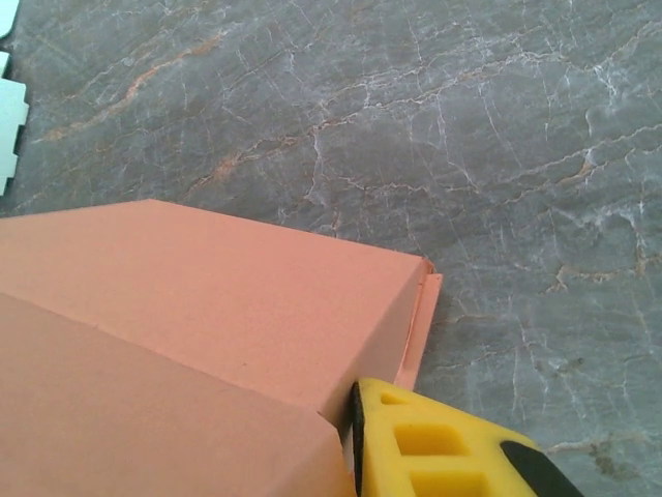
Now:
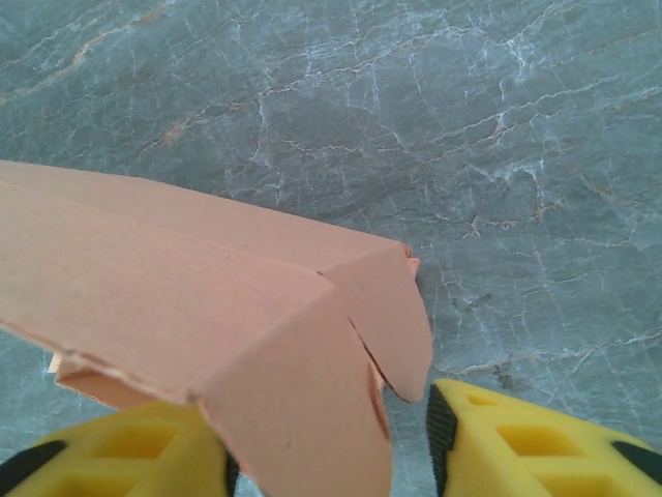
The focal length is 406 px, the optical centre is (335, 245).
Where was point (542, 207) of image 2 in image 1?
[644, 258]
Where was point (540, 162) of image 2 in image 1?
[639, 205]
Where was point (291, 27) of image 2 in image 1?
[347, 56]
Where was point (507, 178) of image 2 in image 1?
[598, 224]
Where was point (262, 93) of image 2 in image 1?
[317, 127]
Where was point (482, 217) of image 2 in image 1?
[569, 268]
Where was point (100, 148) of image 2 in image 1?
[151, 183]
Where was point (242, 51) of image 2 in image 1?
[296, 82]
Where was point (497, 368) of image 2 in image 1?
[593, 448]
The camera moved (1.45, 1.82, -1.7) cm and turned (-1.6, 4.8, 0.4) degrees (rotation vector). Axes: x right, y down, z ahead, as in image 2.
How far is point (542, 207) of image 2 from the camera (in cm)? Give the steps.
In image 1: (644, 258)
Lens distortion: small
With the camera's turn undone = (644, 258) rotated by (1.6, -4.8, -0.4) degrees = (593, 244)
Parallax in x = 593 − 542 = 51 px
Pixels from centre = 593 − 335 = 258 px
Depth = (focal length × move right − pixels from centre × move ahead) ÷ parallax = (406 × 1.45 − 258 × (-1.7)) ÷ 51 = (588.7 − (-438.6)) ÷ 51 = 1027.3 ÷ 51 = 20.1 cm
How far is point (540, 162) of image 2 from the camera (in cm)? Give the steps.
In image 1: (639, 205)
Lens distortion: small
With the camera's turn undone = (639, 205) rotated by (1.6, -4.8, -0.4) degrees = (589, 194)
Parallax in x = 589 − 540 = 49 px
Pixels from centre = 589 − 335 = 254 px
Depth = (focal length × move right − pixels from centre × move ahead) ÷ parallax = (406 × 1.45 − 254 × (-1.7)) ÷ 49 = (588.7 − (-431.8)) ÷ 49 = 1020.5 ÷ 49 = 20.8 cm
